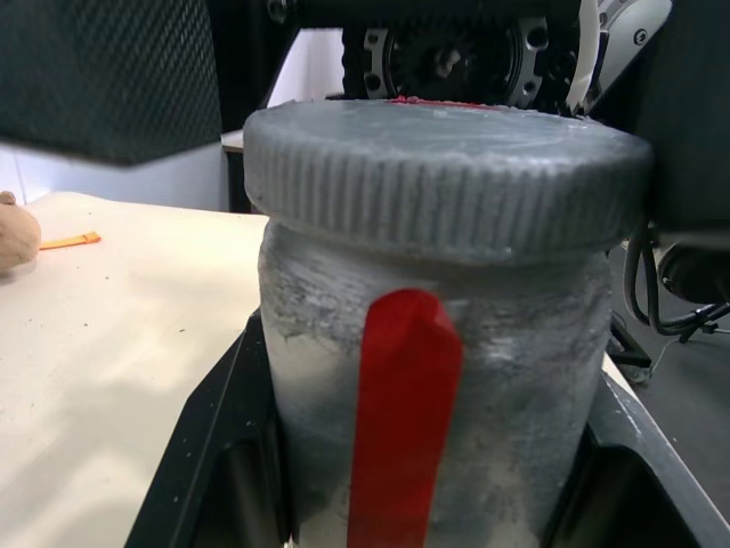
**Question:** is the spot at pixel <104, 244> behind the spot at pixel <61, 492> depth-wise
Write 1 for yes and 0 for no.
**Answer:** 1

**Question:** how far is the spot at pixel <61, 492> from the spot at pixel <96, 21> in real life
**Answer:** 266 mm

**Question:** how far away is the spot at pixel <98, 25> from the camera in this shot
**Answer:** 69 mm

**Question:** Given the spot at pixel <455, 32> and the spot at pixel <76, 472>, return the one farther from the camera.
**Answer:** the spot at pixel <76, 472>

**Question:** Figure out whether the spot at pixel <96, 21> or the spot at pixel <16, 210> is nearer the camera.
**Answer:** the spot at pixel <96, 21>

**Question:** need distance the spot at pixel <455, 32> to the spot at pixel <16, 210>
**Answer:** 487 mm

